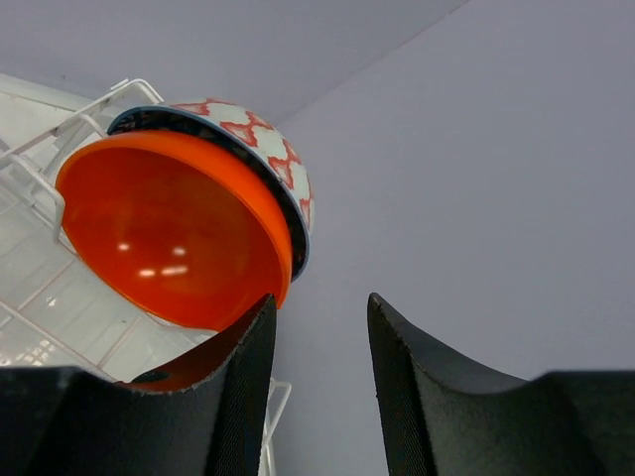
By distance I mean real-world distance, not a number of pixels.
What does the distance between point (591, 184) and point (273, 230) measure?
0.333 metres

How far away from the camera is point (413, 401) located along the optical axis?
0.225 feet

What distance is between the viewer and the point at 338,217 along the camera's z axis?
53.9cm

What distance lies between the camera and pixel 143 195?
194mm

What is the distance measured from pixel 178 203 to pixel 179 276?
0.040m

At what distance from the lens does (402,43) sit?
1.582ft

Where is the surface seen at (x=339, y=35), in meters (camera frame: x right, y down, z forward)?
(0.017, -0.243, 0.451)

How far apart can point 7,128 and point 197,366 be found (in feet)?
1.431

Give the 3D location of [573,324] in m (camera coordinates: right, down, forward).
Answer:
(0.231, 0.075, 0.360)

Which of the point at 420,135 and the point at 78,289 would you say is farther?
the point at 420,135

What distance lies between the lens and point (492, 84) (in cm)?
41.7

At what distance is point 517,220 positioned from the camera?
15.57 inches

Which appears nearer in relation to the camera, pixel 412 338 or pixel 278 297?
pixel 412 338

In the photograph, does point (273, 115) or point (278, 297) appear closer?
point (278, 297)

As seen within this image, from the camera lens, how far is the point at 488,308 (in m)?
0.408

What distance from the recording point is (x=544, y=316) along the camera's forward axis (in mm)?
376

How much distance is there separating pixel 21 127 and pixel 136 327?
23.4 centimetres

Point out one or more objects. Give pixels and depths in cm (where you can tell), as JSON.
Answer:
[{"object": "orange-red bowl", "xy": [174, 238], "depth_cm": 20.9}, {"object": "red-patterned bowl", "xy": [268, 139], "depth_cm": 17.1}, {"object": "white wire dish rack", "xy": [87, 108]}]
